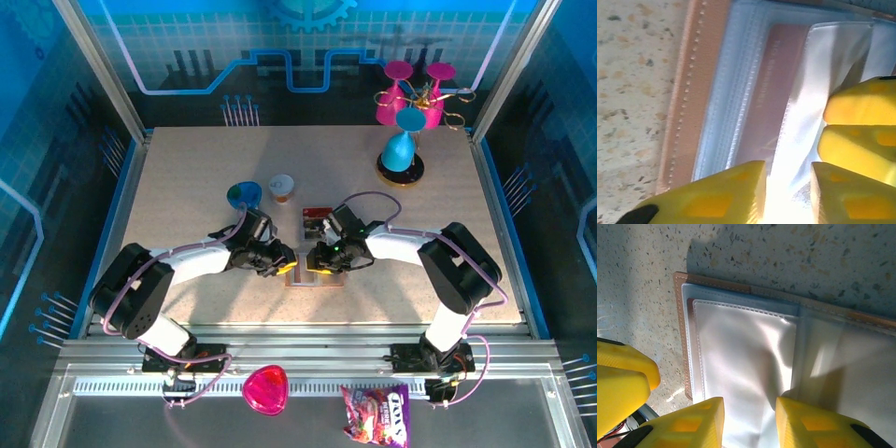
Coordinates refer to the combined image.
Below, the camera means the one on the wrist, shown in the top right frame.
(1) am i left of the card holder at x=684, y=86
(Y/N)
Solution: N
